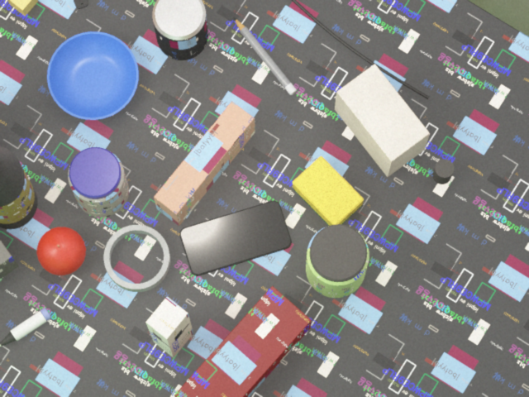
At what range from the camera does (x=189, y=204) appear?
9.178 feet

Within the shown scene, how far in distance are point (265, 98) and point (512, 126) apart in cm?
35.2

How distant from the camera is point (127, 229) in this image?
281.4 centimetres

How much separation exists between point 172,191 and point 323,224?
226 millimetres

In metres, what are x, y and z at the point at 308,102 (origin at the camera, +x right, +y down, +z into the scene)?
(0.063, -0.137, 2.876)

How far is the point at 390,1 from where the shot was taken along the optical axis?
114.46 inches

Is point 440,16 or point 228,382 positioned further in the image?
point 440,16

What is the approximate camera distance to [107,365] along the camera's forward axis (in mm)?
2798

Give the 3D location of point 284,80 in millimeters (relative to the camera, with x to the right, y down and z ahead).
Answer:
(29, -167, 2871)

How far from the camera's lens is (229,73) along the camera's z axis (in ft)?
9.467

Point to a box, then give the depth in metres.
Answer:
[169, 327], 2.624 metres

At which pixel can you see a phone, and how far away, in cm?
(235, 238), 282.7 cm

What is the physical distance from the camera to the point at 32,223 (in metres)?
2.841

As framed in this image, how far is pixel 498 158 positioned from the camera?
285.8cm

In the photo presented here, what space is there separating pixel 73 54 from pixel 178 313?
1.520 feet

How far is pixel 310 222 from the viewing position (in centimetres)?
283.9

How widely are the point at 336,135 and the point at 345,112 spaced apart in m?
0.062
